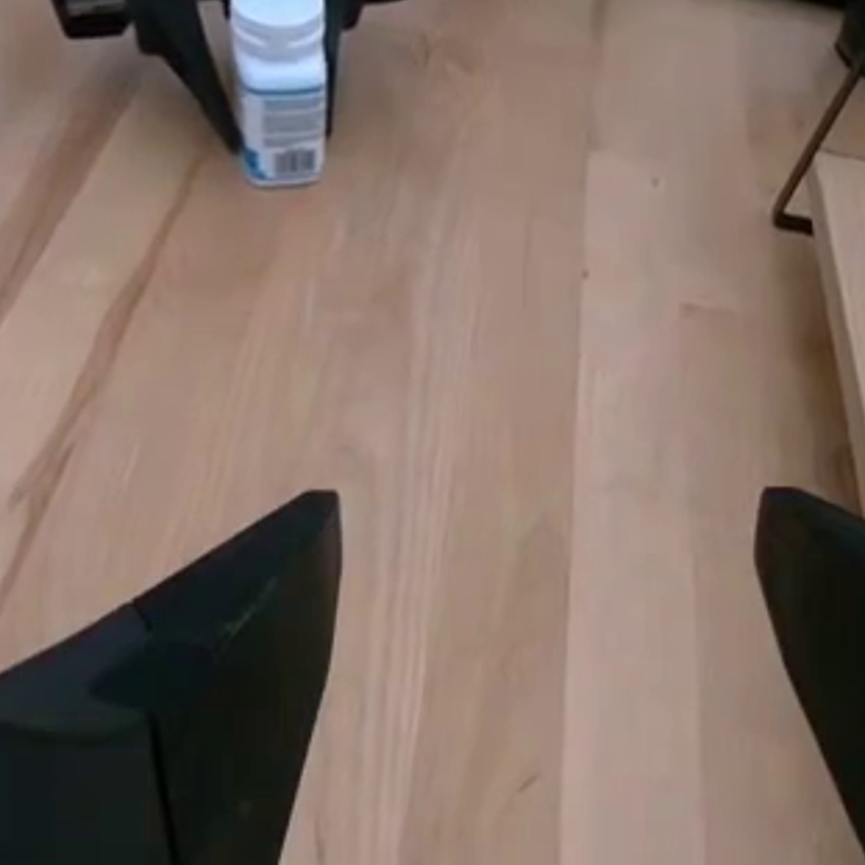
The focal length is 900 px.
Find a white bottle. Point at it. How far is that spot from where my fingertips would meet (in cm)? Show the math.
Where the fingertips would meet: at (547, 520), depth: about 10.9 cm
White bottle: at (279, 6), depth: about 37.4 cm
Ahead = object depth - fingertip depth = 37.4 - 10.9 = 26.5 cm
Right of the fingertips: about -8.6 cm
Down from the fingertips: about -16.9 cm
Straight-line distance = sqrt(ahead^2 + right^2 + down^2) = sqrt(26.5^2 + (-8.6)^2 + (-16.9)^2) = 32.6 cm
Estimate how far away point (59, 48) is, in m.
0.47
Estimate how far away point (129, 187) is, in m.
0.41
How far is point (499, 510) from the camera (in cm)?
34.1
